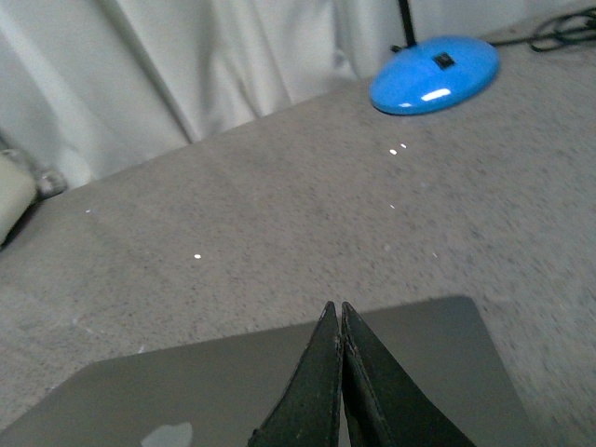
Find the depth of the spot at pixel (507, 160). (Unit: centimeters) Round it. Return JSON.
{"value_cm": 29}

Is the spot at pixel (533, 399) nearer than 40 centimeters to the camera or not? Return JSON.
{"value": true}

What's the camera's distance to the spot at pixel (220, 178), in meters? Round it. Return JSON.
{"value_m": 0.46}

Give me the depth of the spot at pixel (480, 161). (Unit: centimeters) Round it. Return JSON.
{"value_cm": 30}

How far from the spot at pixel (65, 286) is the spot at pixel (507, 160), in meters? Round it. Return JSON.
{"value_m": 0.48}

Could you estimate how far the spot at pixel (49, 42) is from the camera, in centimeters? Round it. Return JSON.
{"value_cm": 46}

